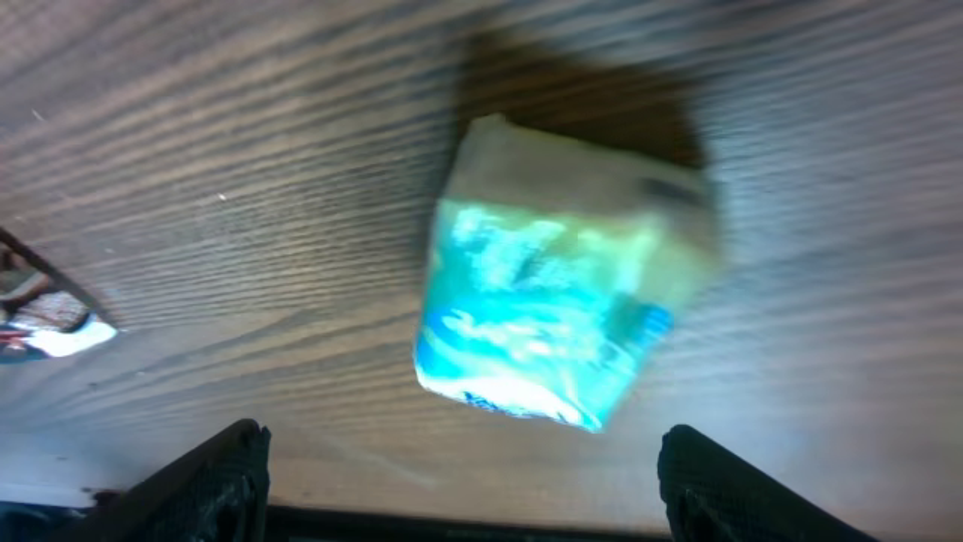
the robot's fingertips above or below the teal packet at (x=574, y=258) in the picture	below
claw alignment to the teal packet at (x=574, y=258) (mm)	right by 17 and up by 38
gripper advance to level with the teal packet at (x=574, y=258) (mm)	5
